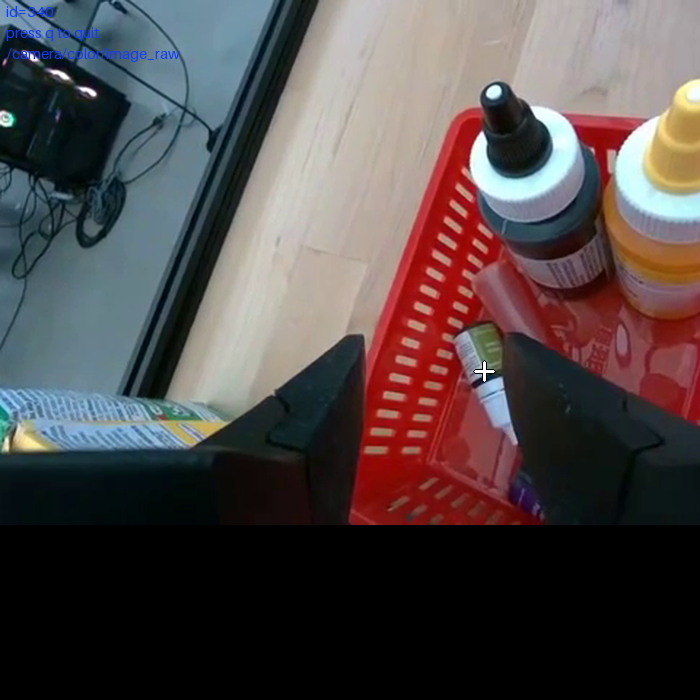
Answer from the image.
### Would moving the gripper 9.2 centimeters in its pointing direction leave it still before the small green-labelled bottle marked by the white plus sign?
no

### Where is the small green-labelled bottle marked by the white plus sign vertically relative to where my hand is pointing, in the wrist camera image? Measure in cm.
down: 4.4

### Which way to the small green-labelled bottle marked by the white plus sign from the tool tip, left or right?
right

